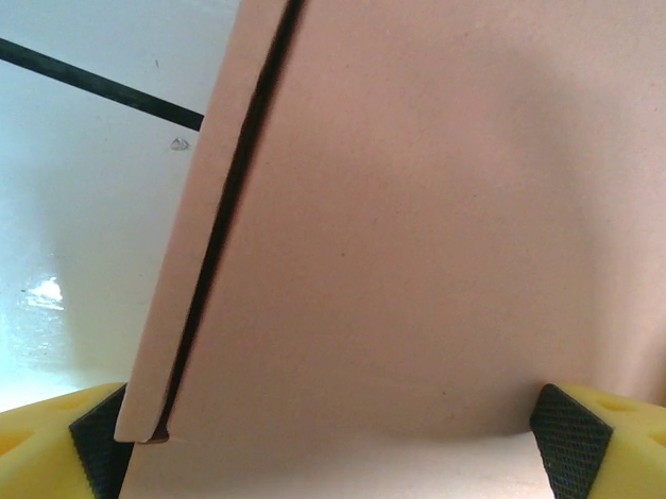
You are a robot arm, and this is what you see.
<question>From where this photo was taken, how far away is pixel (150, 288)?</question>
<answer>10.5 centimeters</answer>
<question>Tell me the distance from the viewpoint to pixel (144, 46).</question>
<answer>9.0 centimeters</answer>
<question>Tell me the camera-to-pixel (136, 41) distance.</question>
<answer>9.0 centimeters</answer>
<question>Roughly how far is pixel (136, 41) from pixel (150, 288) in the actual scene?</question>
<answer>5.6 centimeters</answer>
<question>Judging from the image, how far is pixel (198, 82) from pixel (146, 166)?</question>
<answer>2.3 centimeters</answer>
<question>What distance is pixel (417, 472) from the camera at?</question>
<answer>9.3 centimeters</answer>
